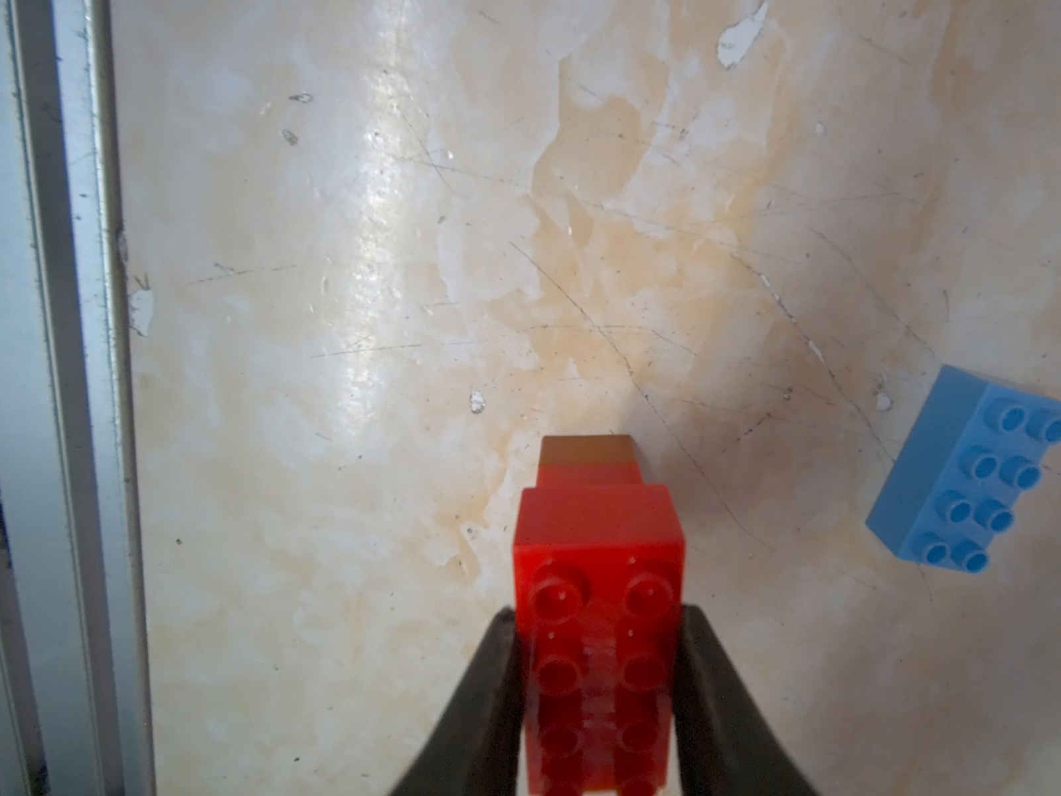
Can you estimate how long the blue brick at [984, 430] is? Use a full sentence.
A ruler laid along the blue brick at [984, 430] would read about 64 mm.

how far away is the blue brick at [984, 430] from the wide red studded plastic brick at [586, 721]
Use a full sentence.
From the wide red studded plastic brick at [586, 721] to the blue brick at [984, 430] it is 151 mm.

